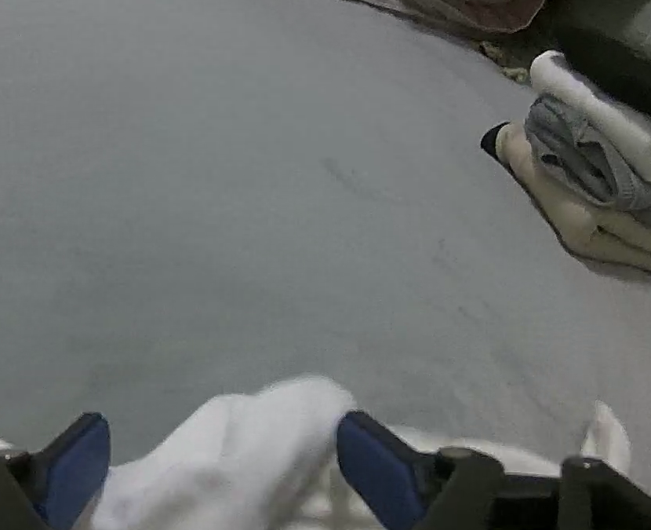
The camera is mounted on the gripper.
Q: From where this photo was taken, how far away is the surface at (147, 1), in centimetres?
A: 53.7
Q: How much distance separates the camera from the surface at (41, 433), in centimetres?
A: 17.5
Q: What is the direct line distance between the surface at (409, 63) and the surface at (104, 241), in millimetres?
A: 533
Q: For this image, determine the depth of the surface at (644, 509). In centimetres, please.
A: 7.9
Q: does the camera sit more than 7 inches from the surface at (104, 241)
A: Yes.
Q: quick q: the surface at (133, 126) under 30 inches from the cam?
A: Yes.
